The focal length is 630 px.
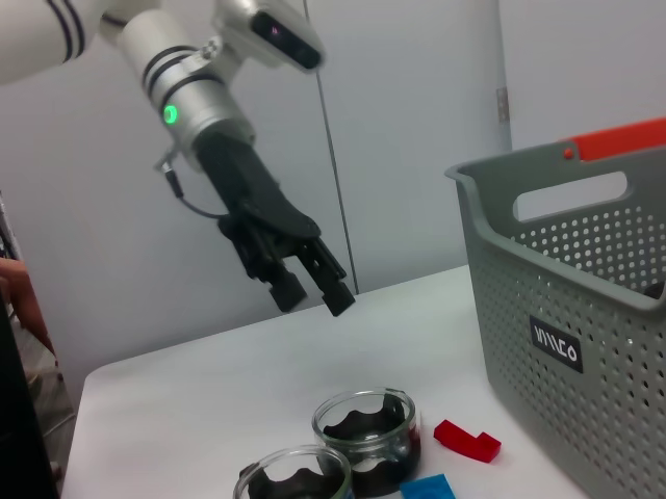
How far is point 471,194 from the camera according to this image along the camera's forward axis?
0.469 metres

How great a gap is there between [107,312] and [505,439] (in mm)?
566

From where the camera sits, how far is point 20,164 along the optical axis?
78.5 centimetres

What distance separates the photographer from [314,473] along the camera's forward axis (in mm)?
451

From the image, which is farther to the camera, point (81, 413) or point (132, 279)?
point (132, 279)

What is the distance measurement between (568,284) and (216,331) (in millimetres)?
615

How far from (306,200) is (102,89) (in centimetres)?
29.1

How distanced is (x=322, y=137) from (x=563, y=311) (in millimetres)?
542

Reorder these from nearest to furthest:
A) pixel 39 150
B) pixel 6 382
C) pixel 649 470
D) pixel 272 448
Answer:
pixel 649 470 → pixel 272 448 → pixel 6 382 → pixel 39 150

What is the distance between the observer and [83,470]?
0.577 metres

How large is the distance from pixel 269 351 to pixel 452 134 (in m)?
0.396

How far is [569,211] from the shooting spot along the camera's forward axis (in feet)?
1.887

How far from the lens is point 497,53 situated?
2.823ft

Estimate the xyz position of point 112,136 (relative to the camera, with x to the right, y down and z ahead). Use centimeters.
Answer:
(-28.5, -14.4, 79.7)

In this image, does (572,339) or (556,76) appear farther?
(556,76)

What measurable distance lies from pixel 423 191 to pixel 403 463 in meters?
0.504

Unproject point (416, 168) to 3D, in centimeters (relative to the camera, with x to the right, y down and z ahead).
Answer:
(10.9, -11.6, 89.1)

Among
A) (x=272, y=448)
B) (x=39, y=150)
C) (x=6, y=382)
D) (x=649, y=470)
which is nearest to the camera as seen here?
(x=649, y=470)

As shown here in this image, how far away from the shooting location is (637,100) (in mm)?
726

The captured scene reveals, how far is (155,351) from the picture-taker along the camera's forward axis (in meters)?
0.830

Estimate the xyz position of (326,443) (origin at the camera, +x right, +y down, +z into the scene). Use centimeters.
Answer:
(-1.0, 14.5, 47.8)

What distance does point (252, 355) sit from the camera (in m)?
0.752

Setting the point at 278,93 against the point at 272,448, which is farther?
the point at 278,93
